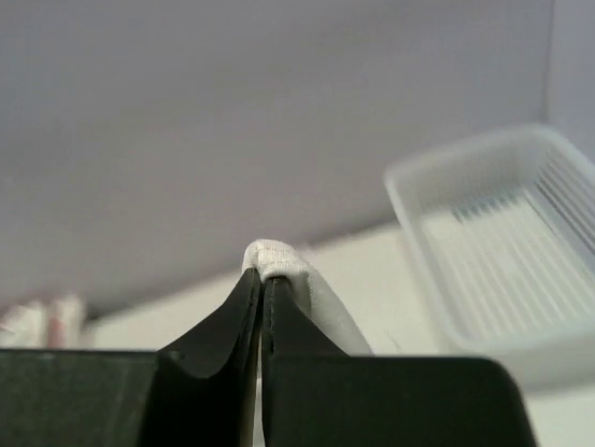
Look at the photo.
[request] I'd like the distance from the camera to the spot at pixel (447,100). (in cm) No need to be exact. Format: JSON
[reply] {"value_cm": 62}
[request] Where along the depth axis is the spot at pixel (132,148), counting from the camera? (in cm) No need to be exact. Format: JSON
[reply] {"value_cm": 61}
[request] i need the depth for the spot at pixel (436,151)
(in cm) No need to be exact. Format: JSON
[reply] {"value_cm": 68}
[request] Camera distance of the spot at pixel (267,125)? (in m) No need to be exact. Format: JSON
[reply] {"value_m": 0.61}
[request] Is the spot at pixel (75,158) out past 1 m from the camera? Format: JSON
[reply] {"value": false}
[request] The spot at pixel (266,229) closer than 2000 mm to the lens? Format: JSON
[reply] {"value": true}
